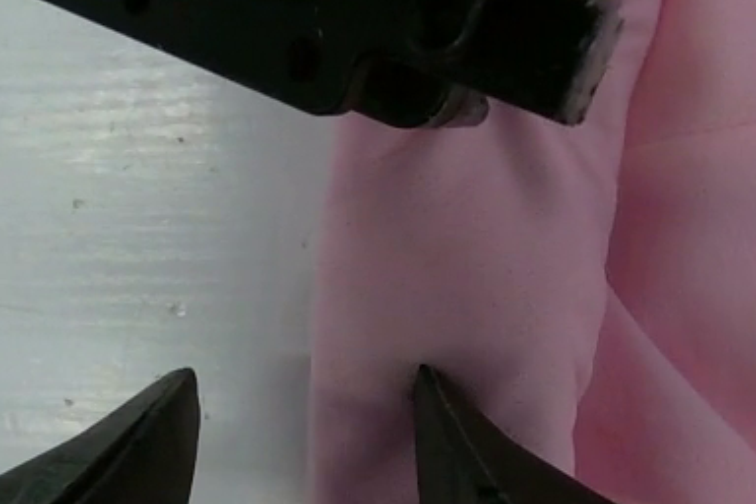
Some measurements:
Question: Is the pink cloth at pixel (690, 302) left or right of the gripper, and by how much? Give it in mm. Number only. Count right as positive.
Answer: 83

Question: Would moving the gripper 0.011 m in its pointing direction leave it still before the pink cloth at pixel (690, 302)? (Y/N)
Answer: Y

